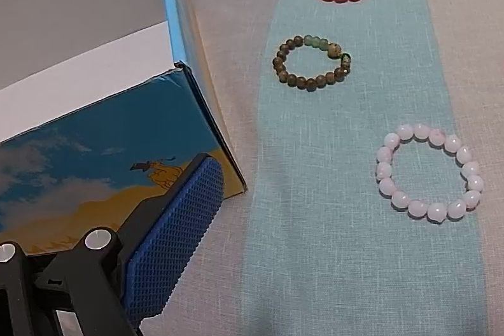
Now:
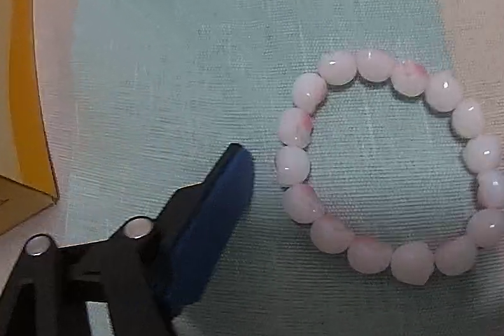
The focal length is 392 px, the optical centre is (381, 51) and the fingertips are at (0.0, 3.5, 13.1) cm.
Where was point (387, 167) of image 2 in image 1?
[426, 174]
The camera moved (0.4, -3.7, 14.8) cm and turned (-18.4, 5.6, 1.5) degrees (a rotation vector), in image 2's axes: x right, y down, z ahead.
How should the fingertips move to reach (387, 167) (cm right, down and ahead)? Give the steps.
In image 1: (426, 174)
Lens distortion: small
With the camera's turn undone = (426, 174) rotated by (18.4, -5.6, -1.5) degrees = (387, 43)
Parallax in y = 43 − 167 = -124 px
Pixels from centre = 43 − 51 = -8 px
Depth = (focal length × move down − pixels from centre × move ahead) ÷ parallax = (392 × (-3.7) − (-8) × 14.8) ÷ (-124) = (-1450.4 − (-118.4)) ÷ (-124) = -1332 ÷ (-124) = 10.7 cm
Right of the camera = (x − centre x) × depth ÷ focal length = (387 − 381) × 10.7 ÷ 392 = 0.2 cm
Down from the camera = (y − centre y) × depth ÷ focal length = (167 − 51) × 10.7 ÷ 392 = 3.2 cm
From the fingertips = (right, down, depth) − fingertips = (0.2, 3.2, 10.7) − (0.0, 3.5, 13.1) = (0.2, -0.3, -2.4) cm
Would the fingertips close on that exact spot? yes
